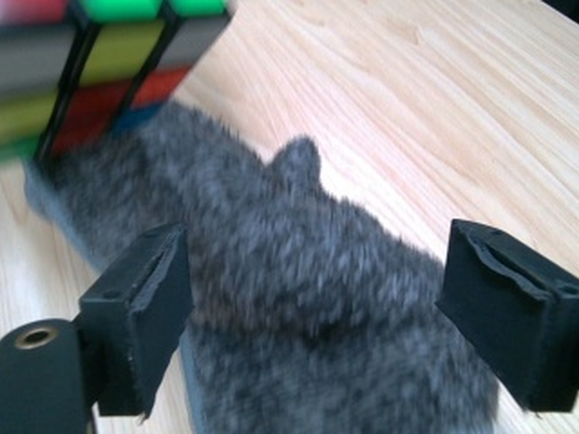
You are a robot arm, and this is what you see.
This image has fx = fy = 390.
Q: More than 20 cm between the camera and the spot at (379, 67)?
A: yes
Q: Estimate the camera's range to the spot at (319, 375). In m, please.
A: 0.129 m
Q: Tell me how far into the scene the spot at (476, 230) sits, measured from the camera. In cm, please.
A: 8.0 cm
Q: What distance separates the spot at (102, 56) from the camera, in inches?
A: 4.5 in
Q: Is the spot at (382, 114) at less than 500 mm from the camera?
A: yes
